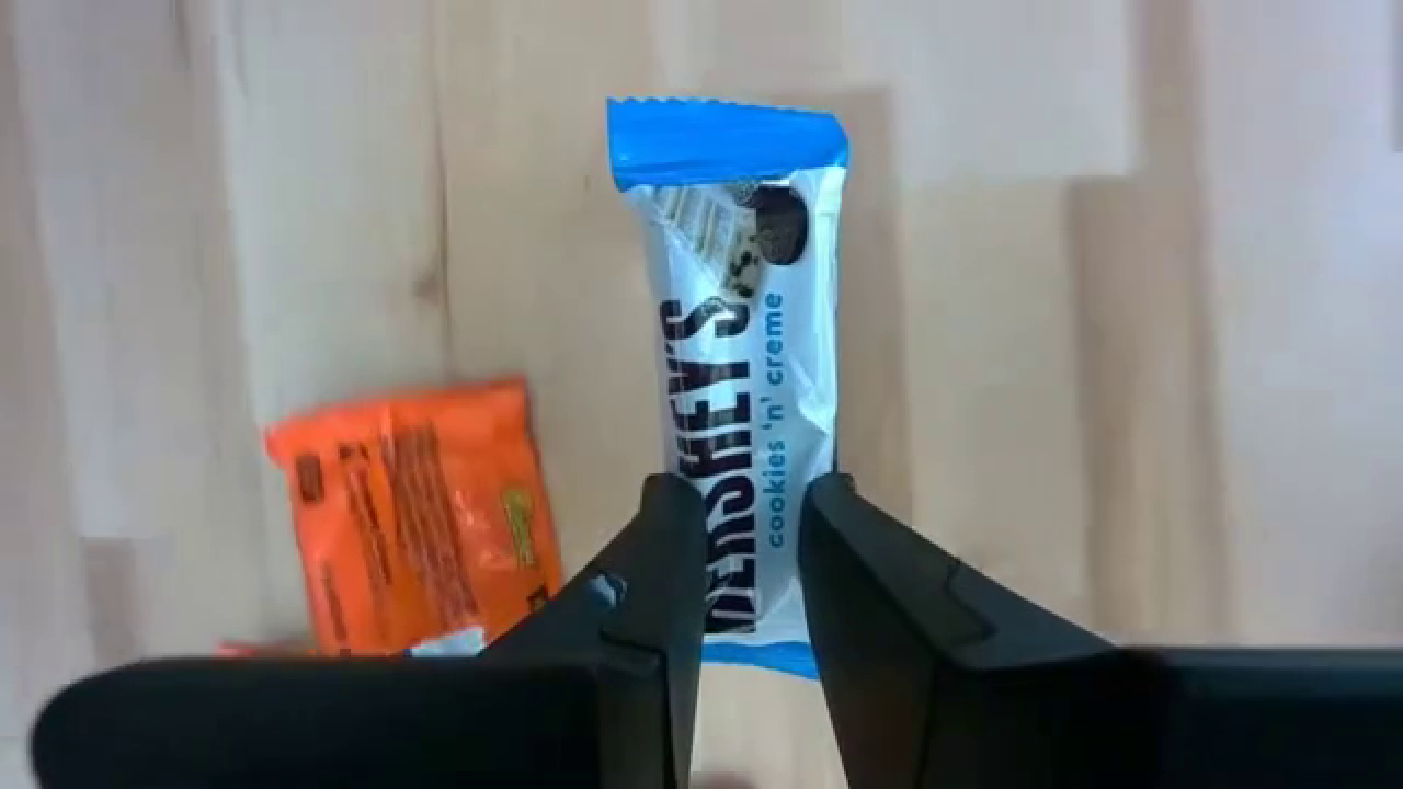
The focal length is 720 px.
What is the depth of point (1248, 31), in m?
0.125
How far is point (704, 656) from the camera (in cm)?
10.3
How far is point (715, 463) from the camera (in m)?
0.098
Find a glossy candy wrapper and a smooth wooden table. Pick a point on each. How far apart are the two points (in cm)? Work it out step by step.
Glossy candy wrapper: pixel (746, 375), depth ≈ 9.6 cm
Smooth wooden table: pixel (1031, 417), depth ≈ 13.3 cm
Offset in the image plane ≈ 5.6 cm
Depth offset = 13.3 - 9.6 = 3.7 cm
Total distance = √(offset in the image plane² + depth offset²) = √(5.6² + 3.7²) = 6.7 cm
